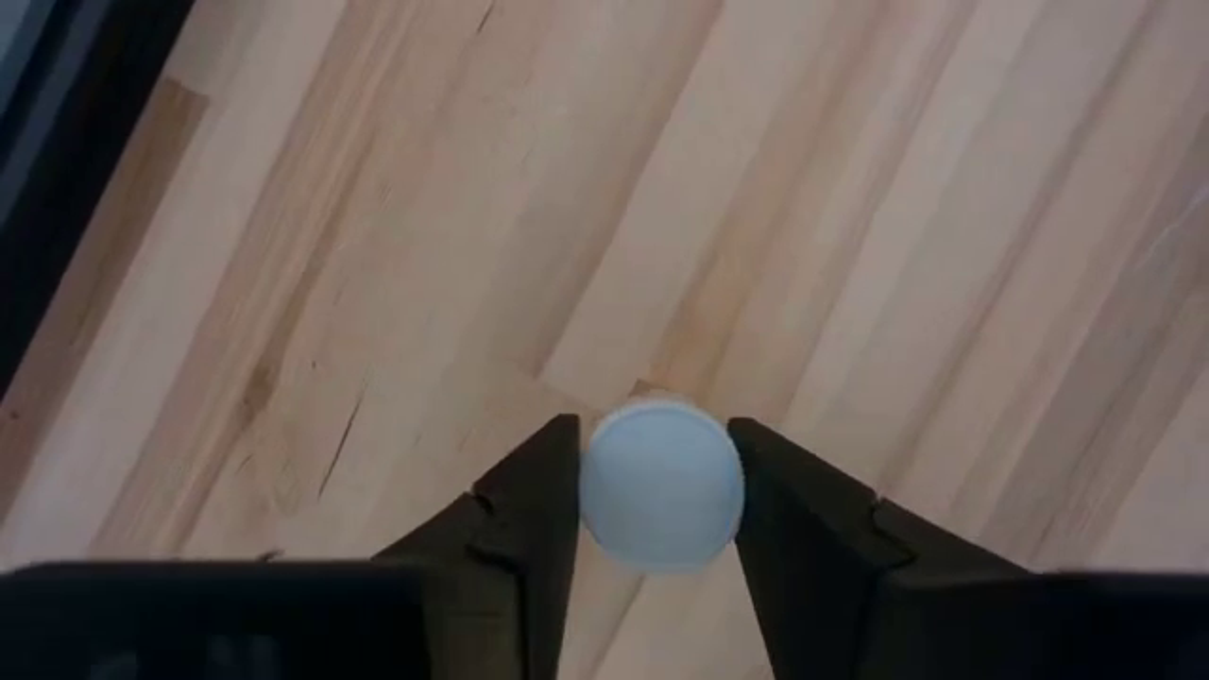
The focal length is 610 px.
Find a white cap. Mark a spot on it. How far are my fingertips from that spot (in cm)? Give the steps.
Where the fingertips would meet: pixel (665, 453), depth ≈ 11.0 cm
White cap: pixel (660, 484), depth ≈ 9.3 cm
Forward = object depth − fingertip depth = 9.3 − 11.0 = -1.7 cm
Right of the fingertips ≈ -0.2 cm
Down from the fingertips ≈ 0.2 cm
Distance = √(forward² + right² + down²) = √((-1.7)² + (-0.2)² + 0.2²) = 1.7 cm
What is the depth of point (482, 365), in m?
0.16
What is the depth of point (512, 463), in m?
0.09
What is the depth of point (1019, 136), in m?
0.15
